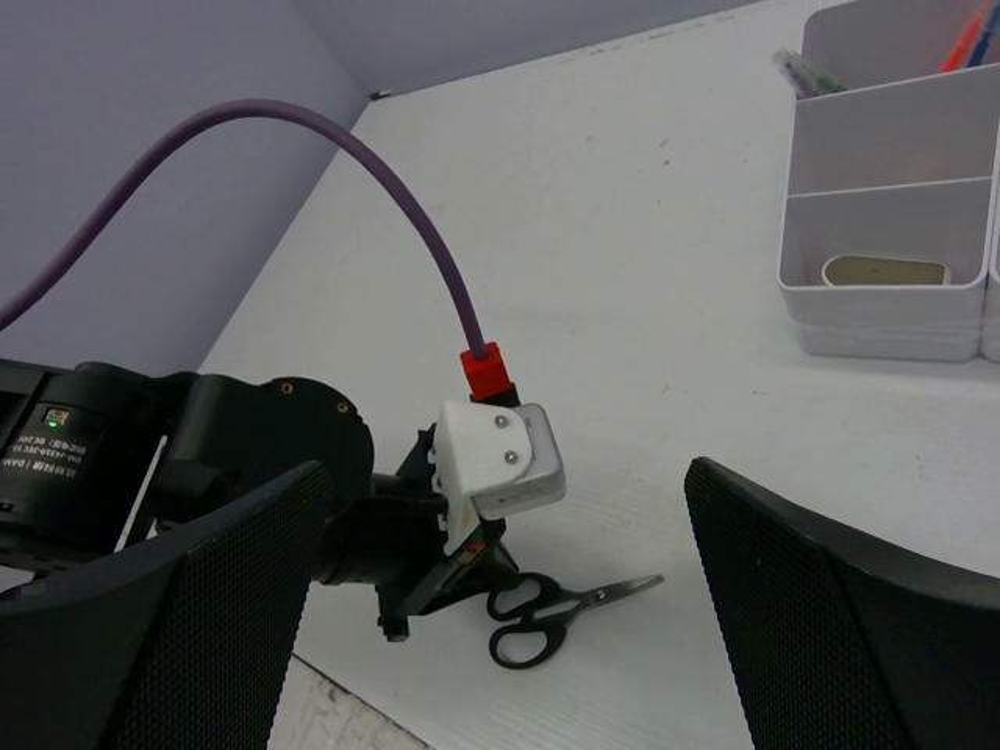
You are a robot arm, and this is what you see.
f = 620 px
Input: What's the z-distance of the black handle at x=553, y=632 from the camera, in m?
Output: 0.372 m
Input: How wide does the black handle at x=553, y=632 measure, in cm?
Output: 2.6 cm
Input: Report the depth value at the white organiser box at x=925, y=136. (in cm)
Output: 32.7 cm
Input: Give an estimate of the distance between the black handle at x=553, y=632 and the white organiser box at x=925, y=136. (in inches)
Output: 13.7 in
